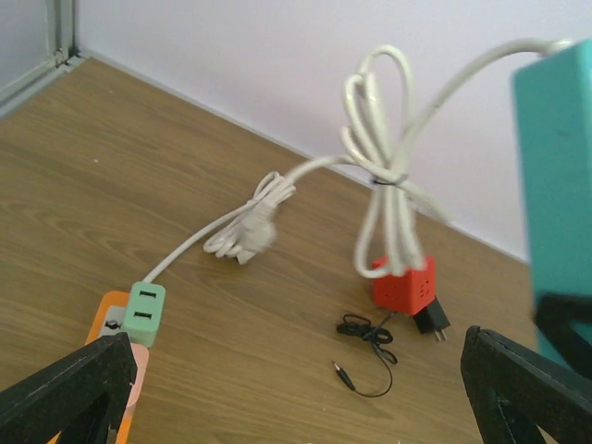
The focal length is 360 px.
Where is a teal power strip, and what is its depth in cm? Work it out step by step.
Pixel: (553, 87)
Opposite edges: (552, 55), (552, 291)
Apparent span = 291 − 55 = 236 px
Physical span ≈ 10.5 cm
Distance = focal length × physical span / apparent span = 360 × 10.5 / 236 = 16.0 cm
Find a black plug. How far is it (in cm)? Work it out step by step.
Pixel: (430, 319)
Opposite edges: (419, 331), (445, 316)
Apparent span = √((445 − 419)² + (331 − 316)²) = 30 px
Physical span ≈ 4.0 cm
Distance = focal length × physical span / apparent span = 360 × 4.0 / 30 = 48.0 cm
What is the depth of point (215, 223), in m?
0.438
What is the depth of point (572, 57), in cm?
15.4
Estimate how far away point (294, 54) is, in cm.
51.8
